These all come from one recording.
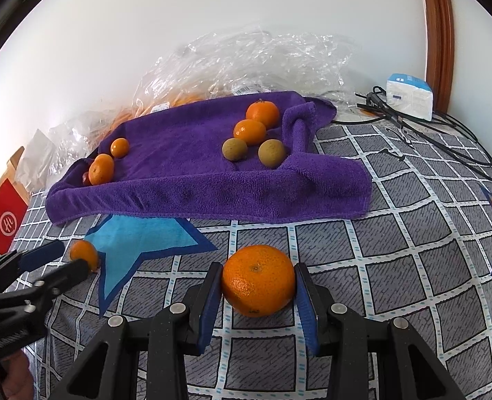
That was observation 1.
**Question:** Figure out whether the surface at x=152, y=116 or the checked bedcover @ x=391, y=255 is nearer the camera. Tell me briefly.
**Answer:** The checked bedcover @ x=391, y=255 is closer to the camera.

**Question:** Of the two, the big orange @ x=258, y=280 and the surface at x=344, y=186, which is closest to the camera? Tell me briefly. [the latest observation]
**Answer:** The big orange @ x=258, y=280.

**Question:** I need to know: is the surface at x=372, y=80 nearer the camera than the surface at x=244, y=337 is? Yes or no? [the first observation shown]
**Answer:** no

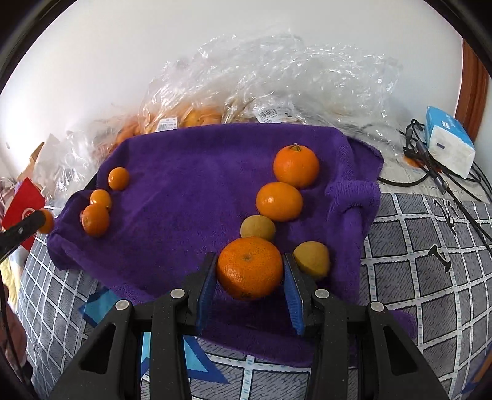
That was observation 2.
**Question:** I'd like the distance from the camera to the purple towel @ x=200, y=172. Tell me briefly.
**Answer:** The camera is 21.2cm from the purple towel @ x=200, y=172.

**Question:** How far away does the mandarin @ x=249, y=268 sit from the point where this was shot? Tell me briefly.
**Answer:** It's about 9.9cm away.

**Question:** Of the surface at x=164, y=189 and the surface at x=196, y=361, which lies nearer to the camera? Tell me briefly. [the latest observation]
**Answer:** Should be the surface at x=196, y=361.

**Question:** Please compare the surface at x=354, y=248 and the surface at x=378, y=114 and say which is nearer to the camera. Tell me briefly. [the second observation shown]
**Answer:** The surface at x=354, y=248 sits closer.

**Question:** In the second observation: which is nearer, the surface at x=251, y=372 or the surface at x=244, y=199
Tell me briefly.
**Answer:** The surface at x=251, y=372 is closer to the camera.

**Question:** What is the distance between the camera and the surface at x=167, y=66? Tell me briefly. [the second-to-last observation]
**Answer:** The depth is 35.0cm.

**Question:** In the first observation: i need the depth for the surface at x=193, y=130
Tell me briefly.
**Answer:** The depth is 30.3cm.

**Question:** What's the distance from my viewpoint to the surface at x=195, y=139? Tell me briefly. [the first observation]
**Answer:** Roughly 28.0cm from the viewpoint.

